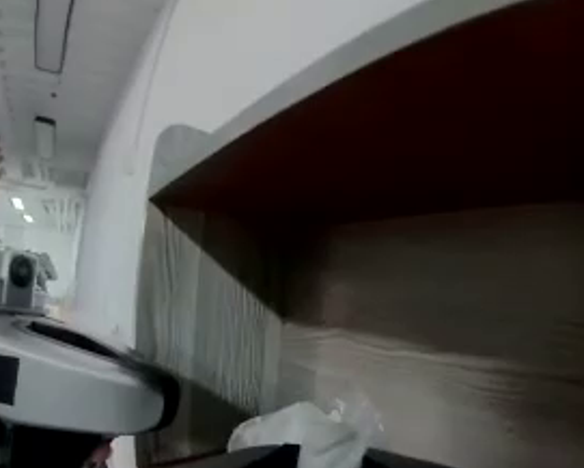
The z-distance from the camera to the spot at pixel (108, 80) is 2630 mm.
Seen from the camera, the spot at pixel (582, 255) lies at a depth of 124 mm.
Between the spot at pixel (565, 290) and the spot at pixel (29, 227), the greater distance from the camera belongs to the spot at pixel (29, 227).
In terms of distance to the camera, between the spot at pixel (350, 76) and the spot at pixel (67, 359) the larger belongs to the spot at pixel (67, 359).
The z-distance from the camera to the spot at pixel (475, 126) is 97 mm.
